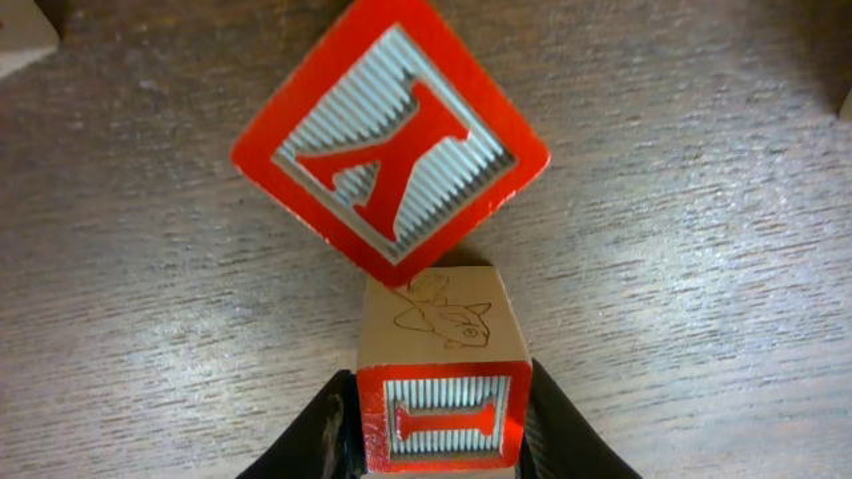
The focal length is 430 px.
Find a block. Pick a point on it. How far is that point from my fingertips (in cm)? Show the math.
Where the fingertips would meet: pixel (422, 393), depth ≈ 9.5 cm
Block: pixel (445, 366), depth ≈ 7.3 cm
Forward = object depth − fingertip depth = 7.3 − 9.5 = -2.2 cm
Right of the fingertips ≈ 0.4 cm
Down from the fingertips ≈ -1.2 cm
Total distance = √(forward² + right² + down²) = √((-2.2)² + 0.4² + (-1.2)²) = 2.5 cm
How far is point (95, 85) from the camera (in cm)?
7.7
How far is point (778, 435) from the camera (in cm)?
13.8
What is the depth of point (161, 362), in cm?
11.0
